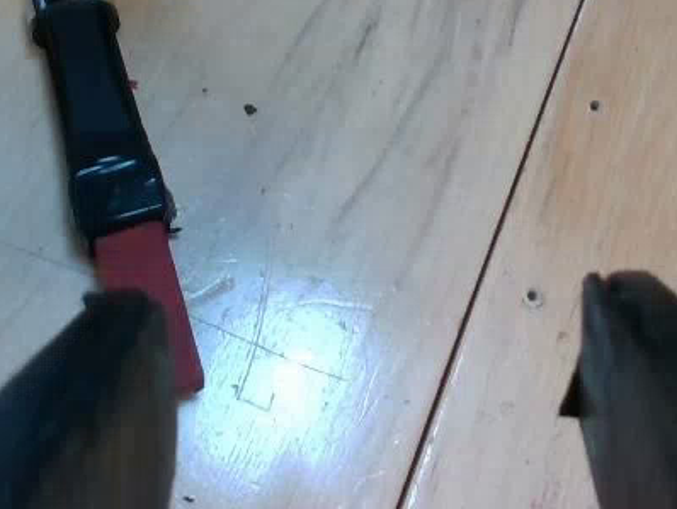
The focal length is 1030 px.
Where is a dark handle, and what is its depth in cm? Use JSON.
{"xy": [118, 184], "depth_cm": 28.3}
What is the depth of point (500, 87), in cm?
34.5
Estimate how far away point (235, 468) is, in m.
0.290
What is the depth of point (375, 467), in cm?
29.6
